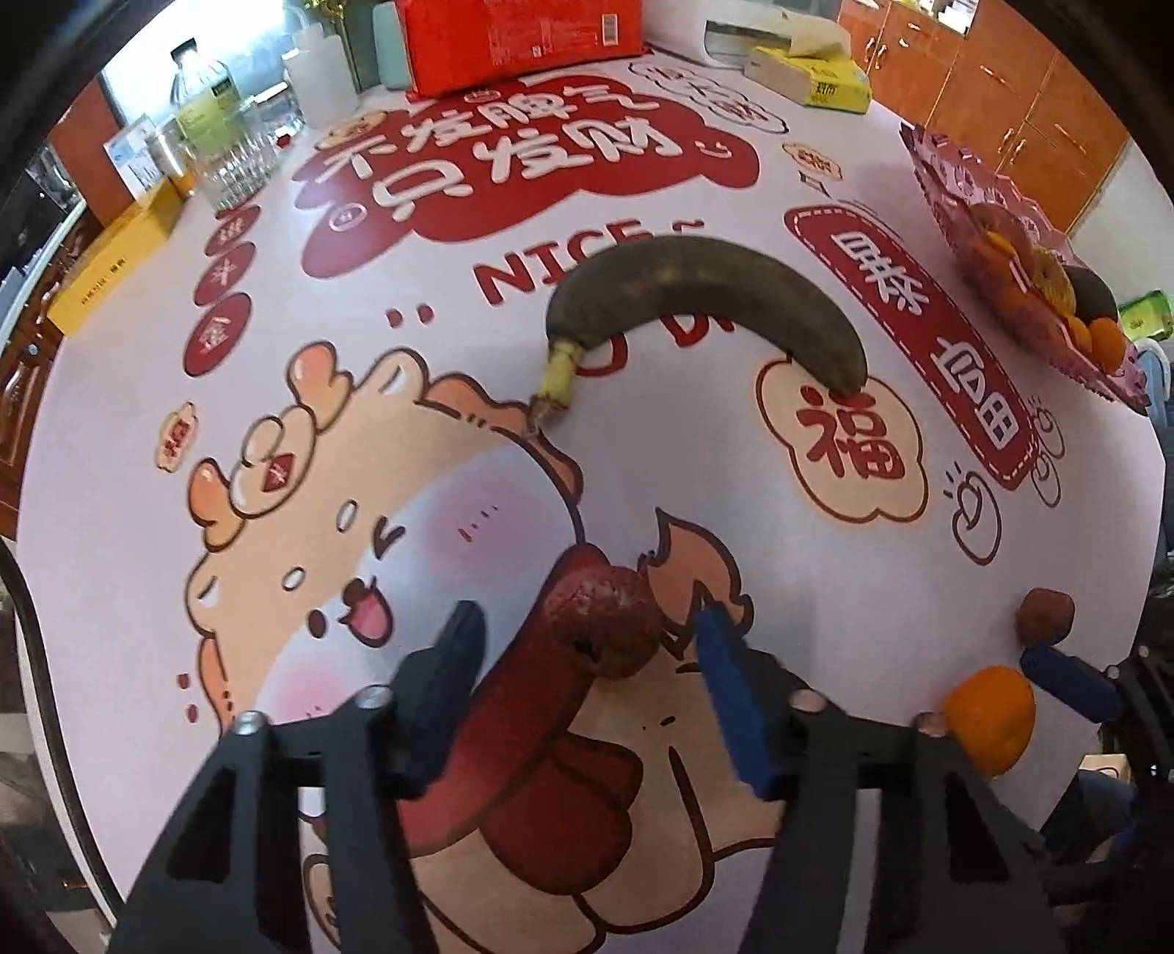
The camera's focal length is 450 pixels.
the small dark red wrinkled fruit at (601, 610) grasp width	32 millimeters
